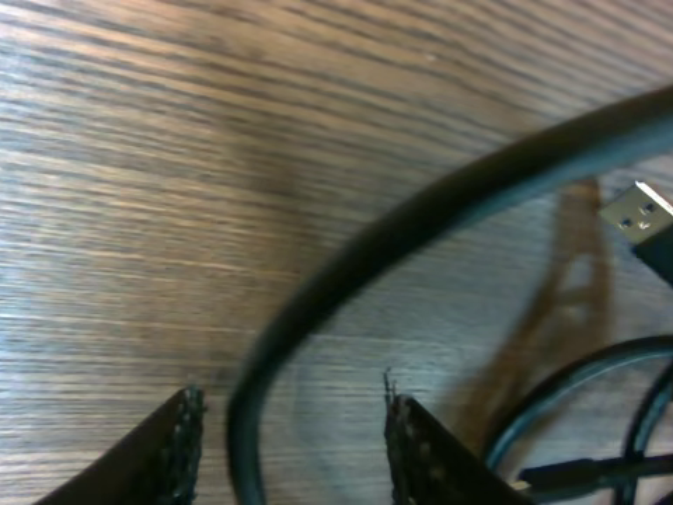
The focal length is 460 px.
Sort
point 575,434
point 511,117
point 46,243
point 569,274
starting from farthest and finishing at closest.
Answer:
point 575,434 → point 569,274 → point 511,117 → point 46,243

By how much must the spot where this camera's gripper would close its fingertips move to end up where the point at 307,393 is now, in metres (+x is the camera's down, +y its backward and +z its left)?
(0.002, -0.020, -0.001)

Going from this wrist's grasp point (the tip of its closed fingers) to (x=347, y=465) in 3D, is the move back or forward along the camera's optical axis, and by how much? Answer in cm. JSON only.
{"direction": "forward", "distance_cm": 3.4}

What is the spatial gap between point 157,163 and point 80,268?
0.026 metres

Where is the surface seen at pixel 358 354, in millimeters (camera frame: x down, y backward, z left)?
(26, -115, -5)

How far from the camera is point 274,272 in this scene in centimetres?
9.9

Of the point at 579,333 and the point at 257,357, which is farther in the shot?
the point at 579,333

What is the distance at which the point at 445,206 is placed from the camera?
4.22 inches

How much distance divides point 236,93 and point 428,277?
2.46 inches

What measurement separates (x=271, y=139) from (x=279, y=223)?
1.7 cm

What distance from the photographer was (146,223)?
0.086 metres

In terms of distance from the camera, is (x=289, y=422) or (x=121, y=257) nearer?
(x=121, y=257)

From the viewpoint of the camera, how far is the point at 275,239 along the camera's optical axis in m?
0.096

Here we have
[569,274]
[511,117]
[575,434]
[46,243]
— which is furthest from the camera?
[575,434]

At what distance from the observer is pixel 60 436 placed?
9.6 cm

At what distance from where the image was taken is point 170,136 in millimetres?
82

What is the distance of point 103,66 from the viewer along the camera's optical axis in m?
0.074

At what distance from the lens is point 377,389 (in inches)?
4.81

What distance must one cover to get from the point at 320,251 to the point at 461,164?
0.124ft

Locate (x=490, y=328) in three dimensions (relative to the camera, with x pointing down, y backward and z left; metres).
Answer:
(0.021, -0.128, -0.042)

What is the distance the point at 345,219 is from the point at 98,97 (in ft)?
0.175

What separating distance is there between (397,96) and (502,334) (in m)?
0.074

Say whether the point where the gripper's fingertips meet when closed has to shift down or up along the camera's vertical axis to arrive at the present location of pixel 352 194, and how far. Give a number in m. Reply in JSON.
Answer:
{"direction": "up", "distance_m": 0.047}

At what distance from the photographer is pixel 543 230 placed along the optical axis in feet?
0.397

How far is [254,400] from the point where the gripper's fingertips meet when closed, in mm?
19

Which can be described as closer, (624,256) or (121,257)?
(121,257)

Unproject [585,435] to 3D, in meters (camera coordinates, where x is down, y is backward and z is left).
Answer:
(0.063, -0.162, -0.085)
